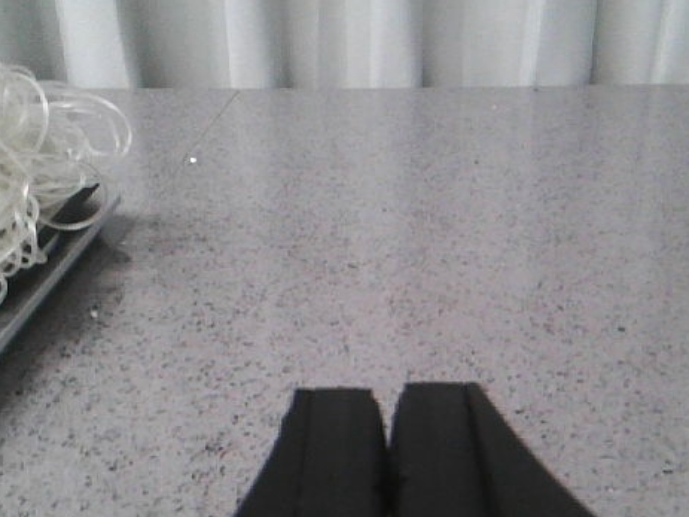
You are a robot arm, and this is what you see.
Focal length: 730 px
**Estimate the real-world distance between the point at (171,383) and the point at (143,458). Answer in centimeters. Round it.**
4 centimetres.

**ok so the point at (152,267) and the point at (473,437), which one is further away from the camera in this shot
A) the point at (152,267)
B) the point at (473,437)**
A

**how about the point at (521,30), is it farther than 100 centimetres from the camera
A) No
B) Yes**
A

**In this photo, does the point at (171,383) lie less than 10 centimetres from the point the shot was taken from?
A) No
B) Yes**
A

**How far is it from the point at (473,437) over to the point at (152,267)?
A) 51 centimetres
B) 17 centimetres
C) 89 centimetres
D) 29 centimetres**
D

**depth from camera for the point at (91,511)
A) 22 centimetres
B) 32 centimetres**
A

